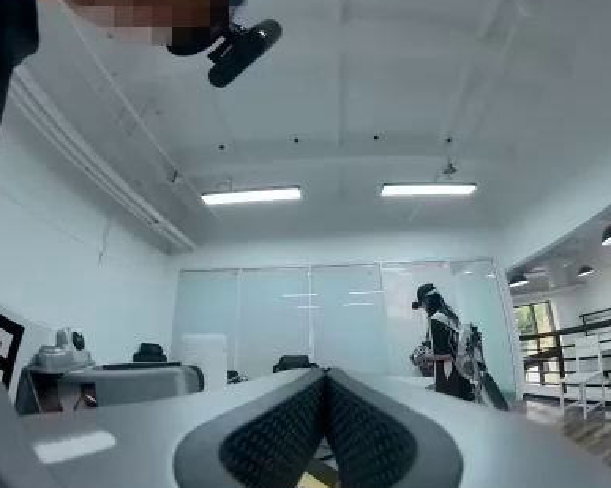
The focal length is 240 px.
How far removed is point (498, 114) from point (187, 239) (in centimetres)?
454.0

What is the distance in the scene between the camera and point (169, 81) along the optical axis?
2116 mm

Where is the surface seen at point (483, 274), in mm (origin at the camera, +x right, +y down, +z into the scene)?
(2693, 445, 3037)

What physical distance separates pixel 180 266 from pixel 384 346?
10.737 feet

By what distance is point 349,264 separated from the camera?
334.5 centimetres

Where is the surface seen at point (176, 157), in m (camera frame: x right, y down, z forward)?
(-1.857, -1.236, 3.149)

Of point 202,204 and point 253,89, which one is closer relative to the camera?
point 253,89

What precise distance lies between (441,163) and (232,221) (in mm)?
3250

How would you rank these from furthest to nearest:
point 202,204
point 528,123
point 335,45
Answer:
1. point 202,204
2. point 528,123
3. point 335,45

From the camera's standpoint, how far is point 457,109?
2.315 metres

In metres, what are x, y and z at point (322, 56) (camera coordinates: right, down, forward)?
(0.130, -1.798, 1.958)

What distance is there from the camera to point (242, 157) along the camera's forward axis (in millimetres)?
3070

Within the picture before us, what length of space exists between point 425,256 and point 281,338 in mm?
2361

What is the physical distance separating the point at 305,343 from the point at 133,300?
2.350 meters

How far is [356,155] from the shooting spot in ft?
9.351

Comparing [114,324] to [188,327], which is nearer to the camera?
[114,324]

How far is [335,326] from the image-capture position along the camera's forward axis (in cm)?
302.6

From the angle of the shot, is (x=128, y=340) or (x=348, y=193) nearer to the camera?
(x=128, y=340)

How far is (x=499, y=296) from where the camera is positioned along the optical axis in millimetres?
2866

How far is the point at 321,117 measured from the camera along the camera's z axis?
8.600ft

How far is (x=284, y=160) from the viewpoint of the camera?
295.4 cm

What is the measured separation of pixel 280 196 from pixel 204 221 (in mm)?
1929

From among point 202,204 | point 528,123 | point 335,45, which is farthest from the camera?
point 202,204
